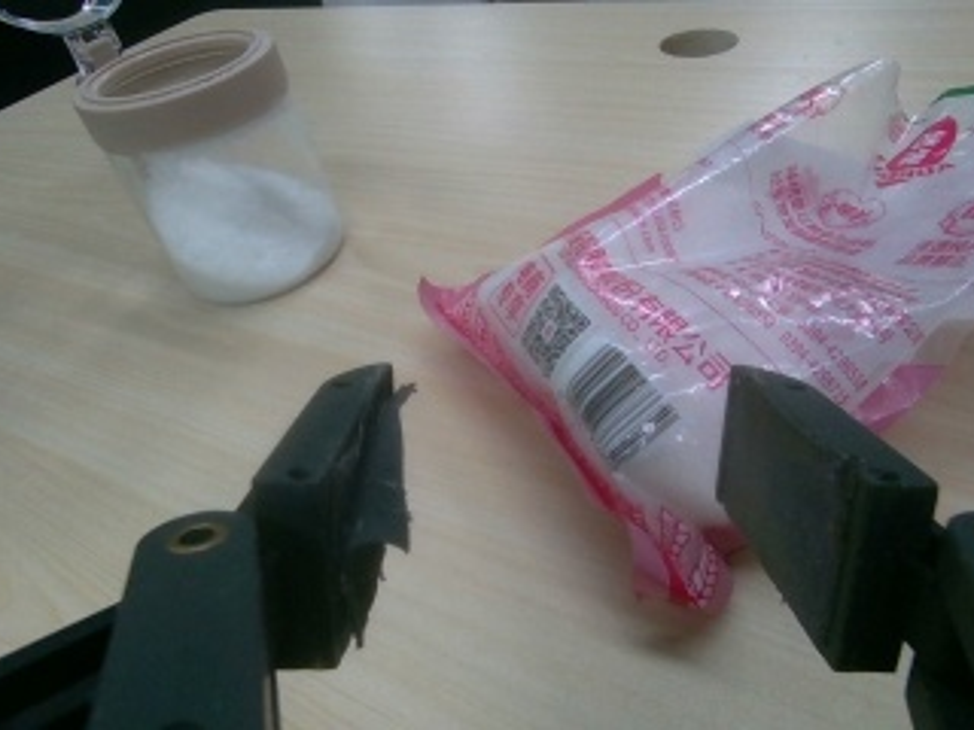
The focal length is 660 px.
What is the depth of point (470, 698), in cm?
16.1
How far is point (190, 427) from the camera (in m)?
0.25
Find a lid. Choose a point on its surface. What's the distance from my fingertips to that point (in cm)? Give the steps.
Where the fingertips would meet: pixel (549, 403), depth ~ 11.2 cm
Lid: pixel (156, 114), depth ~ 23.2 cm
Ahead = object depth - fingertip depth = 23.2 - 11.2 = 12.0 cm
Right of the fingertips ~ -12.9 cm
Down from the fingertips ~ -9.5 cm
Distance = sqrt(ahead**2 + right**2 + down**2) = sqrt(12.0**2 + (-12.9)**2 + (-9.5)**2) = 20.0 cm
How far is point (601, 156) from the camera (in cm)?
33.8
